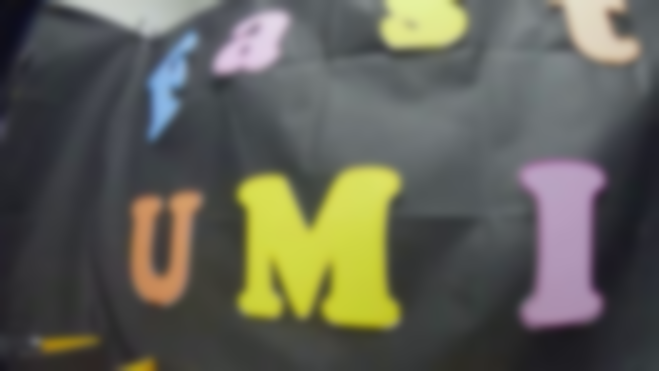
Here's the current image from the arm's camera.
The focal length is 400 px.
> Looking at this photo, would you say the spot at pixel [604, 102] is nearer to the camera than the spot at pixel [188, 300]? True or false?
true
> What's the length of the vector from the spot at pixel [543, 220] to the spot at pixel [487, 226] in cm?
10.0
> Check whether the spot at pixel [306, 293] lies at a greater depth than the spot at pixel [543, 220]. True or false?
true
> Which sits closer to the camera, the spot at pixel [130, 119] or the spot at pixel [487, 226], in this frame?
spot at pixel [487, 226]
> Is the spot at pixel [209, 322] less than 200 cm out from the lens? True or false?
true
